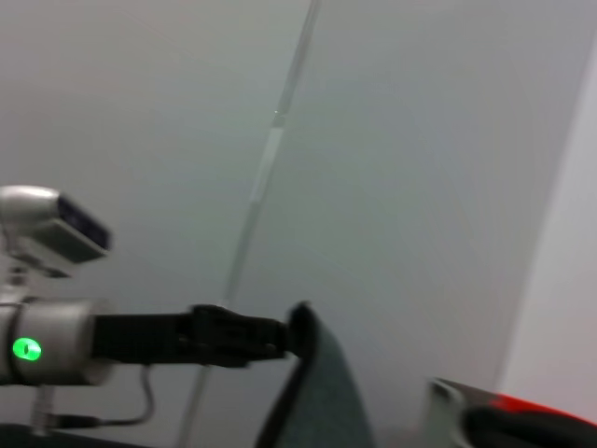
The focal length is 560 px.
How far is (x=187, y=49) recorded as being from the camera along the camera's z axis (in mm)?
646

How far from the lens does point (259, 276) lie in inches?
26.72

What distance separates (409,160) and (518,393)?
0.348 meters

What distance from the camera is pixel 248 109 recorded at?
2.176 ft

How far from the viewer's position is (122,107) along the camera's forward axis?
0.632 metres

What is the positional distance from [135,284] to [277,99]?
270 millimetres

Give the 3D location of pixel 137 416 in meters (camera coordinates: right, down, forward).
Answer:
(-0.192, 0.219, 0.656)

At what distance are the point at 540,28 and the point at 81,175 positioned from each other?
2.022ft

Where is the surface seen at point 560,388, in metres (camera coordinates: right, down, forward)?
(0.321, 0.204, 0.716)

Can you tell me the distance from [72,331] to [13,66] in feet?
1.263

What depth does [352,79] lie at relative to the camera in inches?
27.26

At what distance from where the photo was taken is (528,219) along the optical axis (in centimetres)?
78.7

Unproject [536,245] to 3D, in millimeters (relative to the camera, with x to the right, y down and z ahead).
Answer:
(325, 26, 796)

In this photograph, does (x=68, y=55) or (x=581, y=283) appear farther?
(x=581, y=283)

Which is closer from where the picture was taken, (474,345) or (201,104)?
(201,104)

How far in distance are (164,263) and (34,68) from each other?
0.829 ft

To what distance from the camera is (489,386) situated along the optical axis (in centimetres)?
78.3

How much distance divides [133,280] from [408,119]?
38.6cm

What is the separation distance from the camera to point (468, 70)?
2.419 feet

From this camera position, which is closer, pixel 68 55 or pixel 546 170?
pixel 68 55

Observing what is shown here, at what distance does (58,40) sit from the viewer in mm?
618
